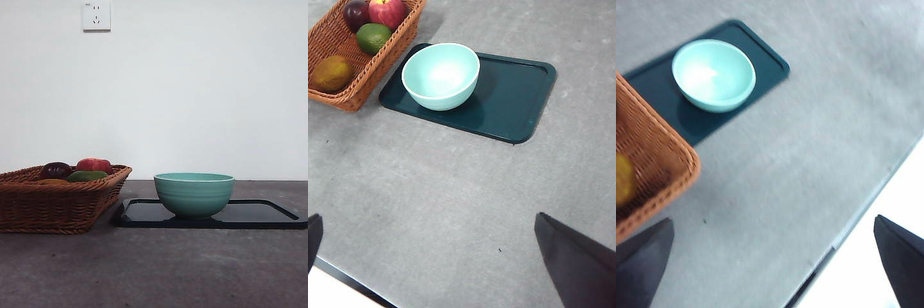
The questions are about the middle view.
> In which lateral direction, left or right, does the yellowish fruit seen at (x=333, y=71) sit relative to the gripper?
Going by the photo, left.
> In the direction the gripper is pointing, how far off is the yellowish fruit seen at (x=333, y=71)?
Around 41.4 centimetres to go.
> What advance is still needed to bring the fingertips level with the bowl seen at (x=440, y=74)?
Looks like 40.4 centimetres.
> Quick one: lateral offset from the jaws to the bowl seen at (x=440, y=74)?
Close to 2.0 centimetres to the right.
